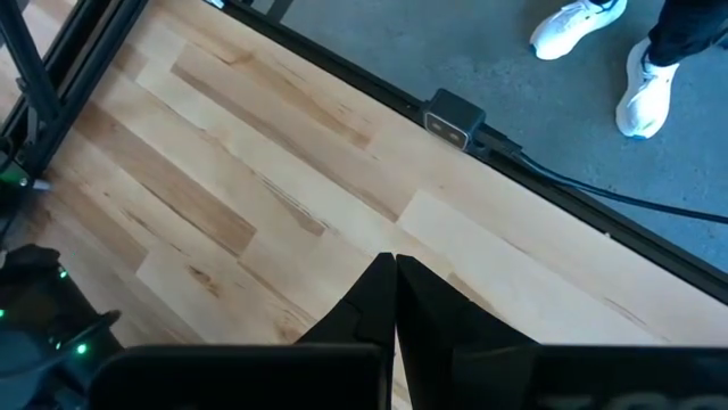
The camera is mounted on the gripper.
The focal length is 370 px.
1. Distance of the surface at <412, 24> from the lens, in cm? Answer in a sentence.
The estimated depth of the surface at <412, 24> from the camera is 133.5 centimetres.
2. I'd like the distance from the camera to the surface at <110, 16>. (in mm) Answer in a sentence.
The surface at <110, 16> appears at a camera distance of 463 millimetres.
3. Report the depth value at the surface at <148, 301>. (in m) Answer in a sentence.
The depth of the surface at <148, 301> is 0.423 metres.
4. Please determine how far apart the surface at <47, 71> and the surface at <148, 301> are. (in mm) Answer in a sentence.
A string stretched from the surface at <47, 71> to the surface at <148, 301> would measure 293 millimetres.
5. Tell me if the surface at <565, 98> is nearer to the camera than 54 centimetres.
no
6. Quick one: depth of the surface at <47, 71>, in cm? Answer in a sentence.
Seen from the camera, the surface at <47, 71> lies at a depth of 42.5 centimetres.
